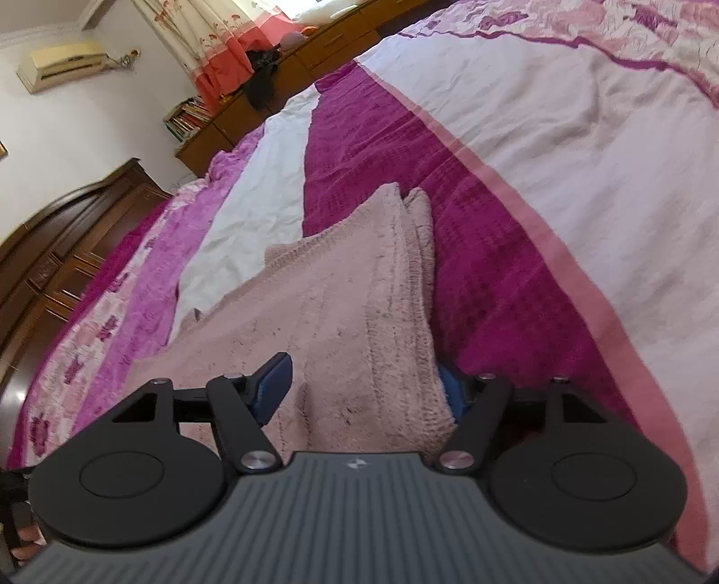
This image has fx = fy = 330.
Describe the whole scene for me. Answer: A folded pinkish-beige cloth lies on a bed covered with a purple, white and pink bedspread, with a black gripper in the foreground. Behind it are a dark wooden headboard, wooden cabinets and some books. A patterned curtain hangs at the back and an air conditioner is mounted on the wall.
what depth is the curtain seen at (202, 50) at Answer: 185.5 cm
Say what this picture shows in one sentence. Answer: A black two-fingered gripper is at a folded pinkish-beige cloth on a colorful bed in a bedroom.
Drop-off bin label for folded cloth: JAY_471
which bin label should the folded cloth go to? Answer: The folded cloth should go to JAY_471.
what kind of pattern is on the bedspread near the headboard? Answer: Floral print
